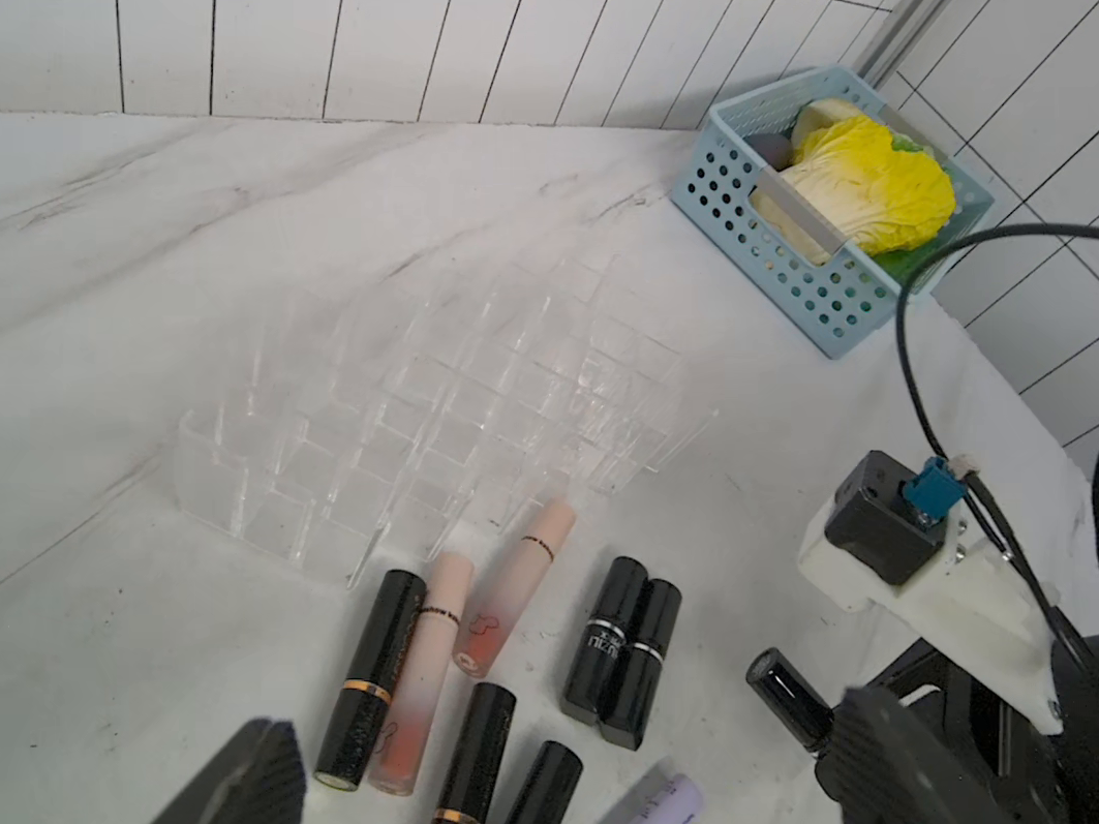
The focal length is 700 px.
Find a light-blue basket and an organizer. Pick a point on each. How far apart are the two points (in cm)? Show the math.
Light-blue basket: at (841, 297), depth ≈ 51.6 cm
Organizer: at (406, 417), depth ≈ 37.1 cm
Gap across the image ≈ 30.4 cm
Depth gap = 51.6 - 37.1 = 14.5 cm
Straight-line distance = √(gap across the image² + depth gap²) = √(30.4² + 14.5²) = 33.7 cm
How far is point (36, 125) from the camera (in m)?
0.387
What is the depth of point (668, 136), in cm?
66.0
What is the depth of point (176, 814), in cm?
7.1
